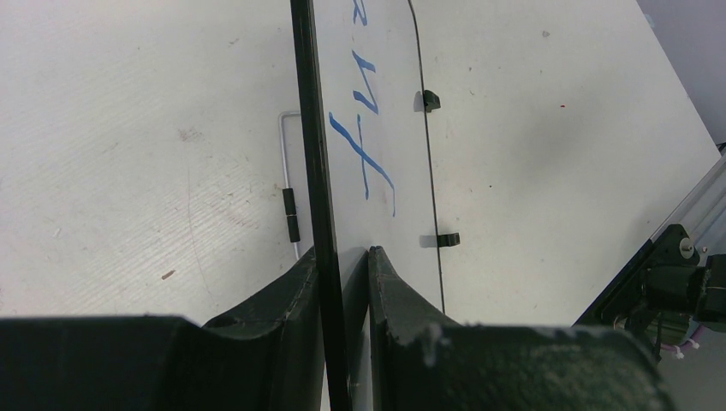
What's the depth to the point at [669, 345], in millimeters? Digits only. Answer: 513
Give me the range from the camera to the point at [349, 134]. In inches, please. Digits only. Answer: 5.6
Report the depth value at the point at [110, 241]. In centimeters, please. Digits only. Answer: 32.1
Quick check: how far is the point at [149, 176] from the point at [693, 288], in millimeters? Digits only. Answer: 613
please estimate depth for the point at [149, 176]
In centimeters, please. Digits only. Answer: 33.3
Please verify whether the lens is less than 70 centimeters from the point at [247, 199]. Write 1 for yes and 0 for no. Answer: 1
